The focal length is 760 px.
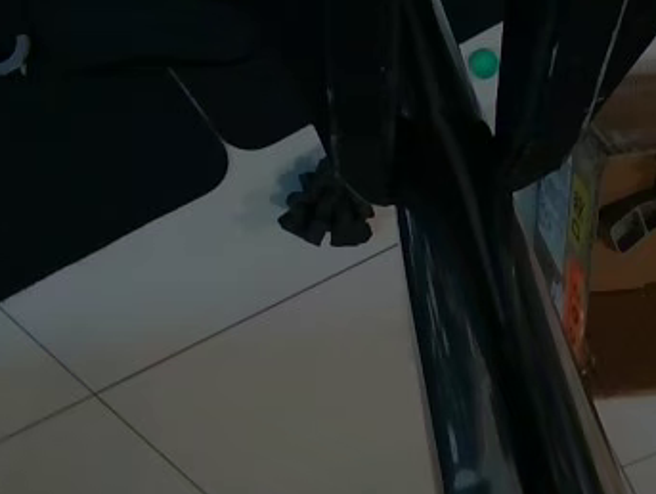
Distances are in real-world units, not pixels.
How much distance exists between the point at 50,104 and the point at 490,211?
696 millimetres

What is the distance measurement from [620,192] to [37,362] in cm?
69.2

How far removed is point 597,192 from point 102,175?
0.475 m

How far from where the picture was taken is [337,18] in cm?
6.9

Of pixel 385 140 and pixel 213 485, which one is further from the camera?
pixel 213 485

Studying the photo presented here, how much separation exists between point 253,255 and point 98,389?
0.888 feet

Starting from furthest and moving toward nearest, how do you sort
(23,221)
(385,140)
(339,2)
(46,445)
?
(46,445) → (23,221) → (385,140) → (339,2)

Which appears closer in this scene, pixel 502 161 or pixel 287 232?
pixel 502 161

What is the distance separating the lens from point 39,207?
0.787 metres

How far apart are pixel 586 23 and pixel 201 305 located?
2.706 ft

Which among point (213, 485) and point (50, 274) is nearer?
point (50, 274)

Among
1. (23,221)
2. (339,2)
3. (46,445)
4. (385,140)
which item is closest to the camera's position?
(339,2)

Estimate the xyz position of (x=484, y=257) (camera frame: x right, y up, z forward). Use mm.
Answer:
(19, -1, 90)

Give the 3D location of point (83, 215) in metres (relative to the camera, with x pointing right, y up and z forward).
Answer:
(-0.251, 0.033, 0.793)

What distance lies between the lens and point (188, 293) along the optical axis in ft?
2.832

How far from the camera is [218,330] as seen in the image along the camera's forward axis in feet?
2.932

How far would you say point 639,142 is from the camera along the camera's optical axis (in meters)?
0.631

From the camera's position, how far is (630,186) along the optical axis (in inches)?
31.63

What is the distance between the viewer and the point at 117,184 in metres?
0.776

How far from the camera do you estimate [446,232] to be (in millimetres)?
94

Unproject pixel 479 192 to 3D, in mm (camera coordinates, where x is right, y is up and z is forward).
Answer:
(19, 7, 97)

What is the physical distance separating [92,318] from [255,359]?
193mm

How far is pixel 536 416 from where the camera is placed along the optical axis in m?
0.083
